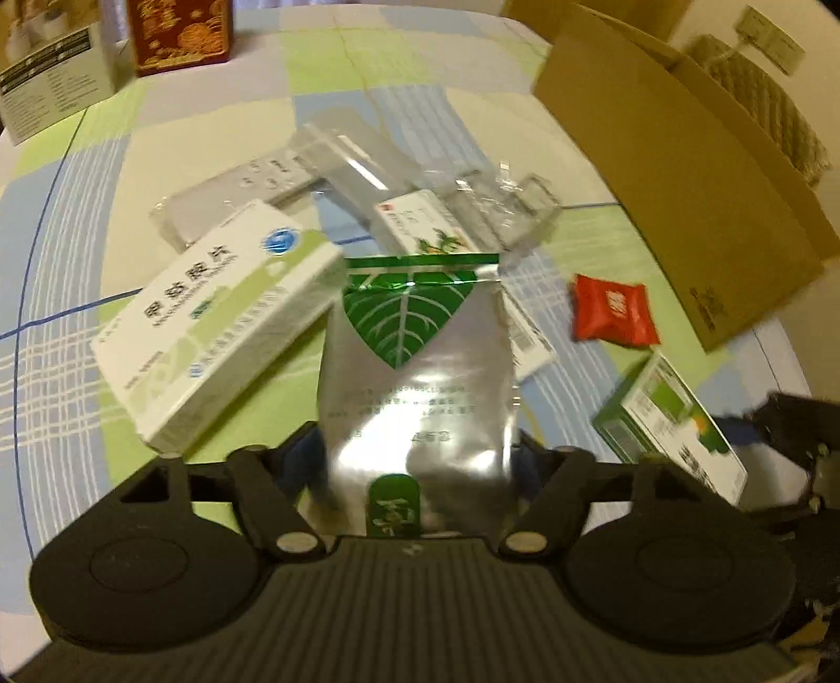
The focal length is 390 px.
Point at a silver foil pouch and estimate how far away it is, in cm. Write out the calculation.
Pixel: (418, 402)
Opposite edges: (319, 391), (517, 398)
Apparent span = √((517 − 319)² + (398 − 391)²) = 198 px
Real span ≈ 7.3 cm
Distance = focal length × real span / apparent span = 390 × 7.3 / 198 = 14.4 cm
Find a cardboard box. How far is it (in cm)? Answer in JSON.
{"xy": [727, 217], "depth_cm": 20.5}
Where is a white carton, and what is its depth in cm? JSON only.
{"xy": [237, 297], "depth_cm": 16.9}
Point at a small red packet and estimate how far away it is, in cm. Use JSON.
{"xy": [613, 311], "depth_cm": 22.6}
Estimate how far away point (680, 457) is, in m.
0.17
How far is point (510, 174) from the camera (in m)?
0.29
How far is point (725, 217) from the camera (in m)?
0.21
